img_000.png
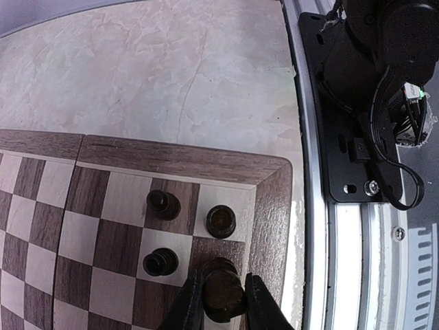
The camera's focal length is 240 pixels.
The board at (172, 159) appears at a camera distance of 14.8 cm.
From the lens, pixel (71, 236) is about 13.2 cm away.
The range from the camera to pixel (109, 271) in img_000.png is 12.6 cm.
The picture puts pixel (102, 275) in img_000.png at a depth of 12.5 cm.
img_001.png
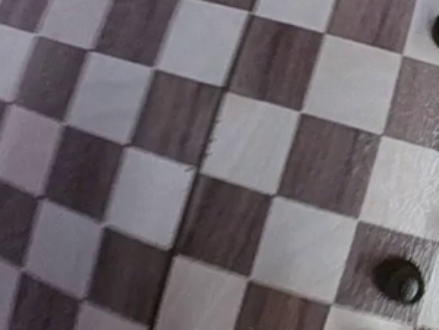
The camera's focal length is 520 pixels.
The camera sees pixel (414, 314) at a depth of 16.5 cm.
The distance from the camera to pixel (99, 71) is 20.0 cm.
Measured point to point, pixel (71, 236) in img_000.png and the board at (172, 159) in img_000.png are 8.4 cm apart.
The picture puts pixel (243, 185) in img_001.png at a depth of 18.2 cm.
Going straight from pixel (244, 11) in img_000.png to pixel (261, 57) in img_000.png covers 7.2 cm.
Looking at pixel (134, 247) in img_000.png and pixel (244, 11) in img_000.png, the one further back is pixel (244, 11) in img_000.png.
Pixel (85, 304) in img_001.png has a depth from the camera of 19.1 cm.
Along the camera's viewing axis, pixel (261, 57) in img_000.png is 20.5 cm out.
